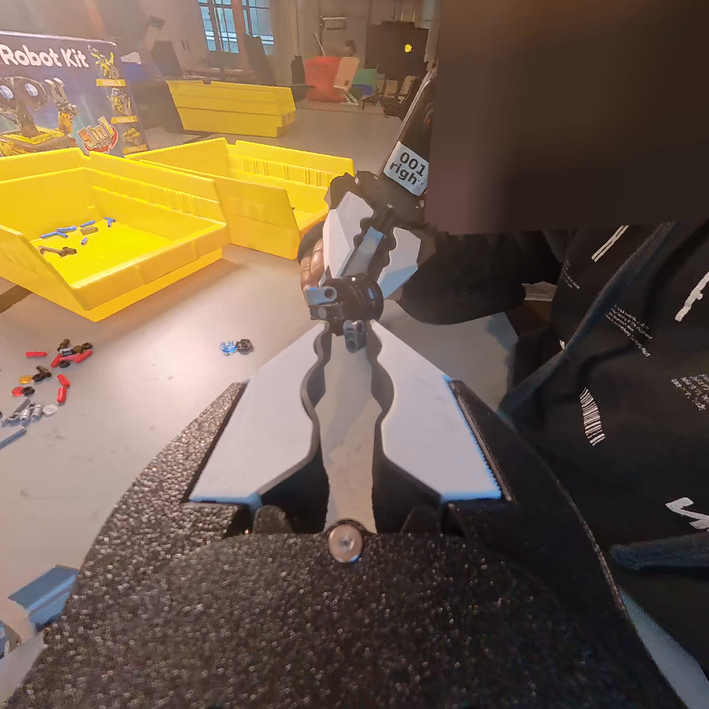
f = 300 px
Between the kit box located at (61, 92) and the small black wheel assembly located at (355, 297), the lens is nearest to the small black wheel assembly.
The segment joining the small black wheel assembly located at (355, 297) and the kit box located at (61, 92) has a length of 63 centimeters.
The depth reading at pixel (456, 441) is 8 centimeters.
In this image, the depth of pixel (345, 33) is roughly 387 centimeters.
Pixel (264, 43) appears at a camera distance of 391 centimeters.
